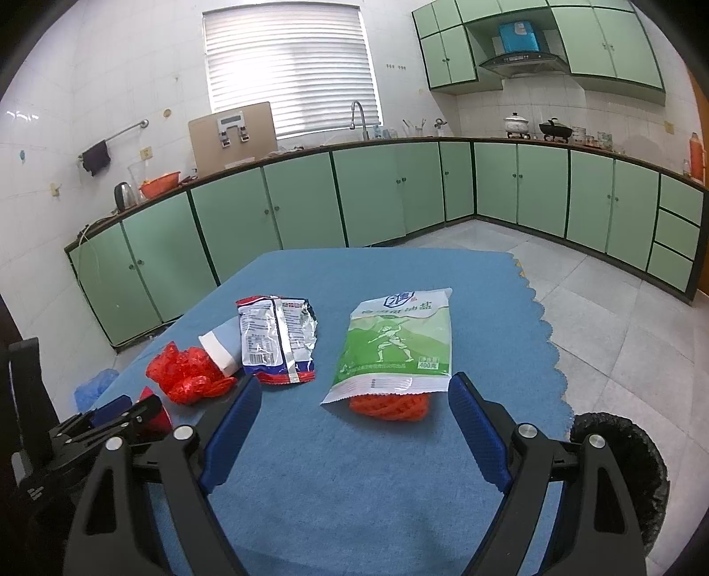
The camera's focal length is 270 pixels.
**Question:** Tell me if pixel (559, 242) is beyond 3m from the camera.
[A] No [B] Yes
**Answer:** [A]

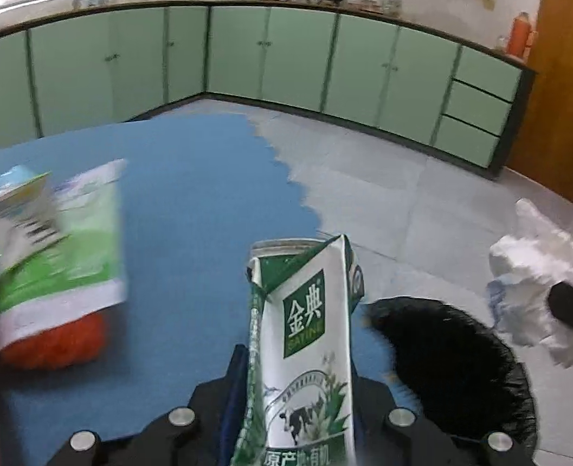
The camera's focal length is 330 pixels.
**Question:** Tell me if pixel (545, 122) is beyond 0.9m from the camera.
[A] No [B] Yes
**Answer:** [B]

